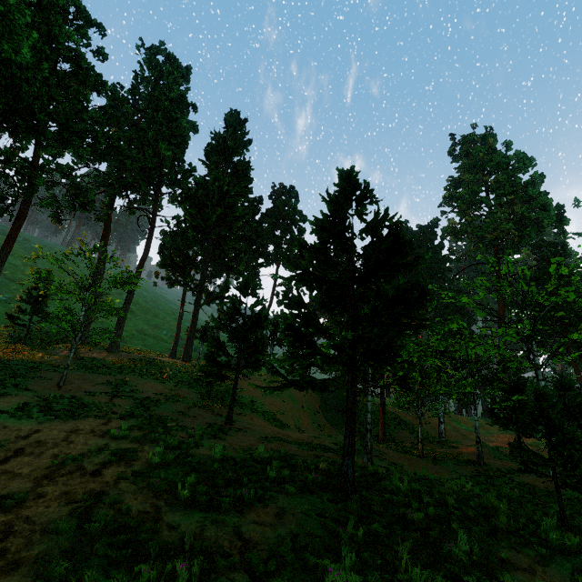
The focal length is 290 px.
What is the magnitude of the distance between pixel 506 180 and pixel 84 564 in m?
61.9

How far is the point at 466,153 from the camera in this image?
54844mm

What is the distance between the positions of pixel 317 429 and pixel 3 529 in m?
23.4

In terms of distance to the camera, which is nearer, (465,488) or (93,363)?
(465,488)

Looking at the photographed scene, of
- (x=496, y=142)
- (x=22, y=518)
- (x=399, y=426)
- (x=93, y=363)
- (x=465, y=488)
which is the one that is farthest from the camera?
(x=496, y=142)

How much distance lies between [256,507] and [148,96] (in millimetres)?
38038

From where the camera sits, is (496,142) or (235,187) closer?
(235,187)

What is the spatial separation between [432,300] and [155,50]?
174ft

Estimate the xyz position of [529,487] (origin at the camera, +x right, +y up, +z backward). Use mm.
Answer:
(10901, -8991, -13289)

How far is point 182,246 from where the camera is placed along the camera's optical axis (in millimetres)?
29625

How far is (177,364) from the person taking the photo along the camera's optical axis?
1078 inches

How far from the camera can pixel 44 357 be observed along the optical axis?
64.7 ft

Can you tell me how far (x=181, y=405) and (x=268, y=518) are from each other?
14.5 metres

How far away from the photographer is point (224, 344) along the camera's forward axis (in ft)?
59.0

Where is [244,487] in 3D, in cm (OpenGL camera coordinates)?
(-100, -419, -619)

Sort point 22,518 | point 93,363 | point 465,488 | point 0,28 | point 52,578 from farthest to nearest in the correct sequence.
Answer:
point 93,363, point 0,28, point 465,488, point 22,518, point 52,578

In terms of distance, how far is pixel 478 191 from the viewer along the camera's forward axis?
49219 millimetres

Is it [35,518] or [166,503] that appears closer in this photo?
[35,518]

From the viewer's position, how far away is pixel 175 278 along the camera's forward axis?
34312 mm

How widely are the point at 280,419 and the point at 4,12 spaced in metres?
28.4

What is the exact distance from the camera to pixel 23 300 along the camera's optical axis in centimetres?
2548

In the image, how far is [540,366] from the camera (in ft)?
59.0

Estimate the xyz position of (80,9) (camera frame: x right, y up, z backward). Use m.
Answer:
(-17.66, 23.61, -24.41)
